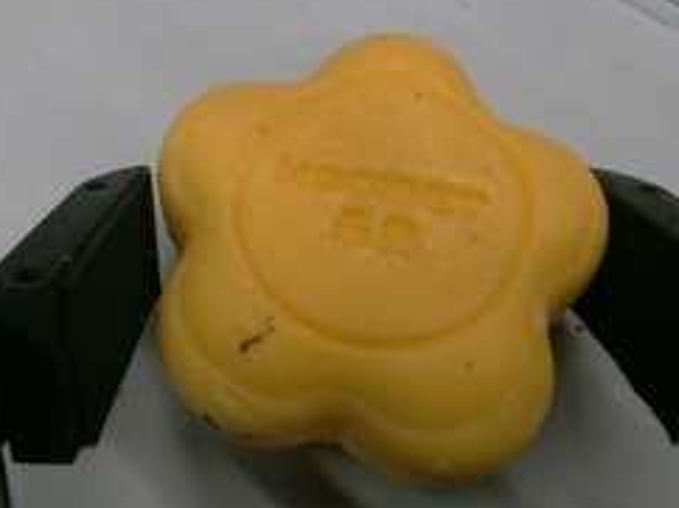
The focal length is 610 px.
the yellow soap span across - 55 millimetres.
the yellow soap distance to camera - 77 millimetres.
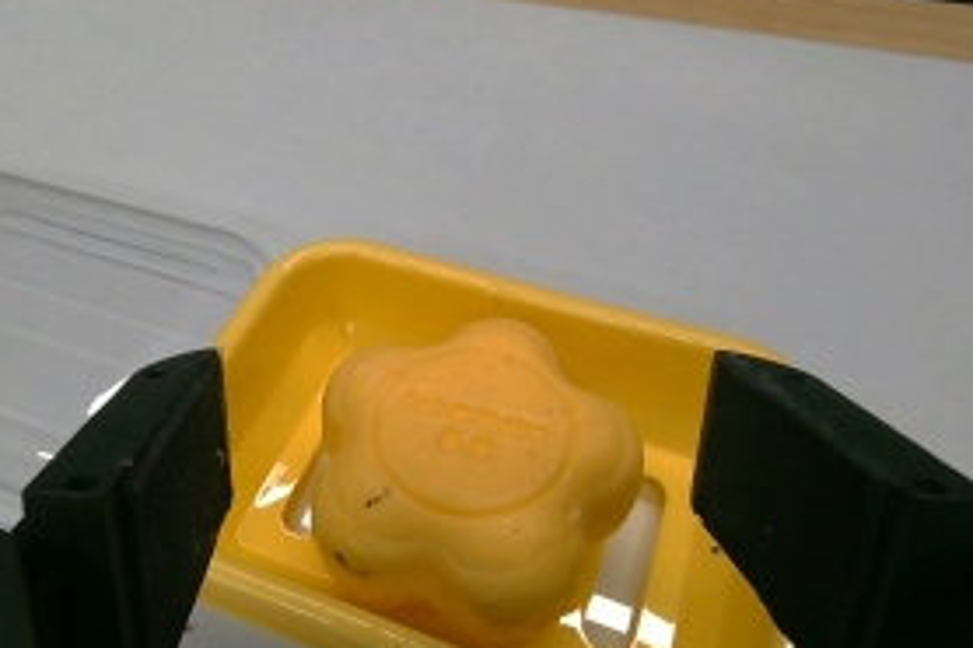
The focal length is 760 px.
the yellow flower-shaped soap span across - 58 millimetres.
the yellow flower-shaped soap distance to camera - 135 millimetres.
